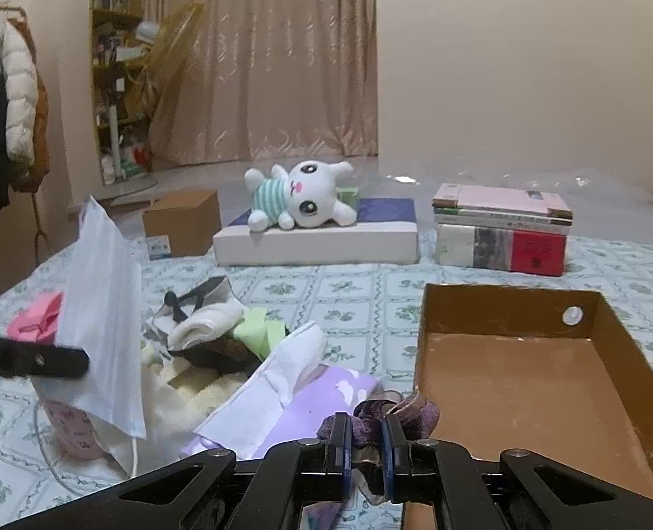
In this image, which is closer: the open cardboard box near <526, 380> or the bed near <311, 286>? the open cardboard box
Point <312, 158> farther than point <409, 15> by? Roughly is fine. 882 mm
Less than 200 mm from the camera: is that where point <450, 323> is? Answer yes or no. no
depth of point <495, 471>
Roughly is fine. 78 mm
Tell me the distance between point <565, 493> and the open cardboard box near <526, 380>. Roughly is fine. 349 mm
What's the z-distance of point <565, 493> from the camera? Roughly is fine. 64 mm
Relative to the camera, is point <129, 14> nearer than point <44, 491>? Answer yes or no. no
